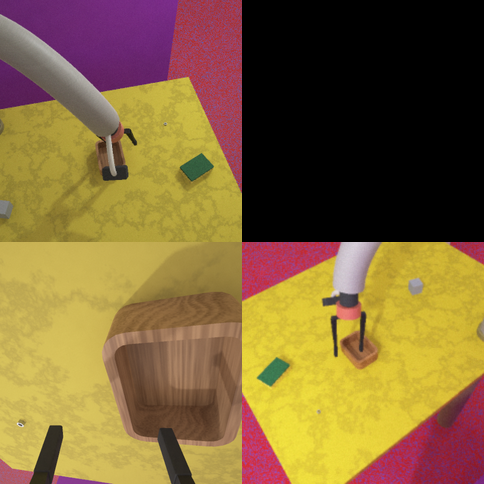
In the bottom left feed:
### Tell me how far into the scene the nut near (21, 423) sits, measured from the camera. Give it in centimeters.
~25.6 centimeters

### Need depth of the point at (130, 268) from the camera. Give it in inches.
~4.6 inches

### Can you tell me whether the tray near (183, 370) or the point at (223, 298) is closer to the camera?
the point at (223, 298)

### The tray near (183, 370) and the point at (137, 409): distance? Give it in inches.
~2.2 inches

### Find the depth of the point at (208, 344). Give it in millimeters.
~138 millimeters

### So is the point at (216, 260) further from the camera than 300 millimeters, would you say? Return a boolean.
false

